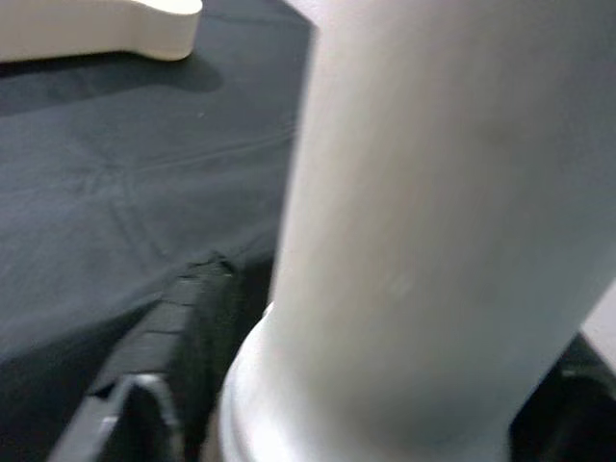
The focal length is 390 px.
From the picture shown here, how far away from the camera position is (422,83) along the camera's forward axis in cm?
4.7

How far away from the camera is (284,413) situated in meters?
0.07

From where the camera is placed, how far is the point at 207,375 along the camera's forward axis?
0.224 feet

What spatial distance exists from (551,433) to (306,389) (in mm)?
39

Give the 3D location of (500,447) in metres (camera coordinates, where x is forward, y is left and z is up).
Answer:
(0.065, -0.032, -0.036)

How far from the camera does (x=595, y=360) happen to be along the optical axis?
59 mm

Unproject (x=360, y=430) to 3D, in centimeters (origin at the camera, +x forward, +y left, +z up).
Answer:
(6.1, -0.8, -3.2)

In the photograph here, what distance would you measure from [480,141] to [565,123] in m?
0.01

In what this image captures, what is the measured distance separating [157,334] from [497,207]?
0.180ft

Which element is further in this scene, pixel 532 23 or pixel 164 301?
pixel 164 301

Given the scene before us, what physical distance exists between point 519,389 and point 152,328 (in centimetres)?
5.9

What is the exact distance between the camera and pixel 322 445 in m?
0.06

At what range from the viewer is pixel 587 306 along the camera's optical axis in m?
0.06

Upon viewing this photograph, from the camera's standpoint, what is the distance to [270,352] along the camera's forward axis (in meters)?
0.07

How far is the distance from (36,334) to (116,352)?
11.9 cm

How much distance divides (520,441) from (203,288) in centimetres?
6.0

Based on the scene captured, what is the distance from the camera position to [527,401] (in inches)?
2.44

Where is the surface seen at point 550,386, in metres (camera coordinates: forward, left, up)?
(0.060, -0.037, -0.024)

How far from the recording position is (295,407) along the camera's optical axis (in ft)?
0.21

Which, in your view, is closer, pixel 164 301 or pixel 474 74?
pixel 474 74
